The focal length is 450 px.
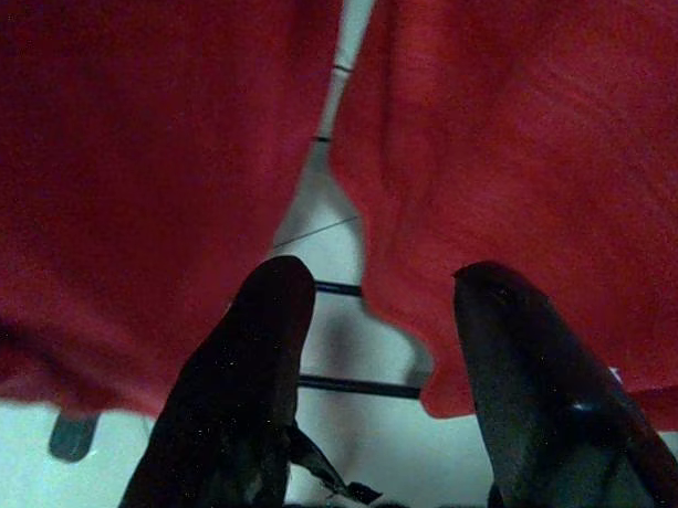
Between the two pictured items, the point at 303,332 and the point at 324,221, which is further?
the point at 324,221

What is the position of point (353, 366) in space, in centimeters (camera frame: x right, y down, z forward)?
(2.2, 16.9, 68.1)

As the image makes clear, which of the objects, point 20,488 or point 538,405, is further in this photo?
point 20,488

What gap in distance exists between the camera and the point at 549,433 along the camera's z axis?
2.47 inches

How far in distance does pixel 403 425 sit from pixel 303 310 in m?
0.633

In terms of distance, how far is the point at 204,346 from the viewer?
7.1 cm

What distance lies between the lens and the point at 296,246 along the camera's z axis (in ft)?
2.399

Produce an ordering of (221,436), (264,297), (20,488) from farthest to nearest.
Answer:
1. (20,488)
2. (264,297)
3. (221,436)

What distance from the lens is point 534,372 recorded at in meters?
0.066

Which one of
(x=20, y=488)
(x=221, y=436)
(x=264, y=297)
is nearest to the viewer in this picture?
(x=221, y=436)

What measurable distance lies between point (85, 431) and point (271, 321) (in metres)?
0.678

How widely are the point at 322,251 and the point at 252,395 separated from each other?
2.173 ft

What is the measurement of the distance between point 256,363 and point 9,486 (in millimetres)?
733

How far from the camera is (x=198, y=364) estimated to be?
0.067 metres

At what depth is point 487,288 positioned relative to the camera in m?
0.085

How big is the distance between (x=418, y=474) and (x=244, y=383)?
0.658 metres

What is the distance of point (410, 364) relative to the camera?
0.683 metres

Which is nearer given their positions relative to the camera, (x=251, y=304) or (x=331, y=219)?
(x=251, y=304)

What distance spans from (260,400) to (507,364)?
40 millimetres

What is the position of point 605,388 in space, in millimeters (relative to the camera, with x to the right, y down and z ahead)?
(37, 19, 62)

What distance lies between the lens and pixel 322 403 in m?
0.662

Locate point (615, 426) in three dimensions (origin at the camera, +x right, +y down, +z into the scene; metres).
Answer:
(0.037, 0.023, 0.059)

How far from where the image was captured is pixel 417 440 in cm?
65.7
